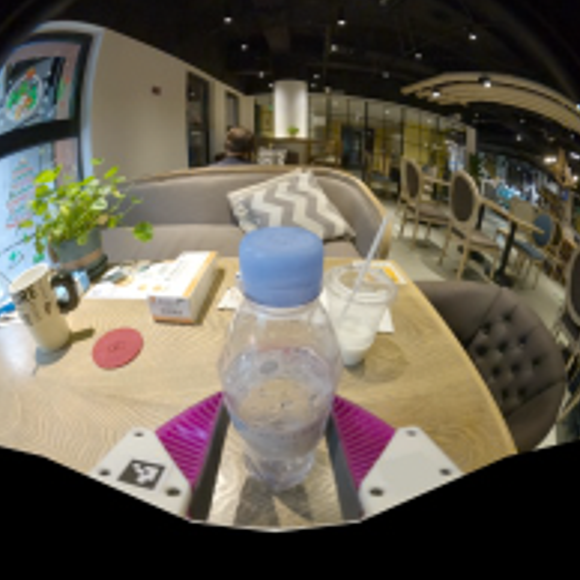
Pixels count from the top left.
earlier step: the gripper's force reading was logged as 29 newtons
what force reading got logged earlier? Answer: 29 newtons
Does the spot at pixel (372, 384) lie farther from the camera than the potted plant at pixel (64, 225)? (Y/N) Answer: N
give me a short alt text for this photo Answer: a gripper reaches around a clear plastic bottle on a café table, with a sofa and chairs behind it.
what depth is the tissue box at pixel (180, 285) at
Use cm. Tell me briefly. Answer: It's about 38.0 cm away.
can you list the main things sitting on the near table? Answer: bottle, plastic cup with straw, mug, round coaster, box, potted plant
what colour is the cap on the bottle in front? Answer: the cap is blue.
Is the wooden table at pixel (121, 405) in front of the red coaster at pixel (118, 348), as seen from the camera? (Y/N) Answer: Y
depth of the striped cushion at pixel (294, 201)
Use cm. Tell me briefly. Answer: Looks like 118.2 cm.
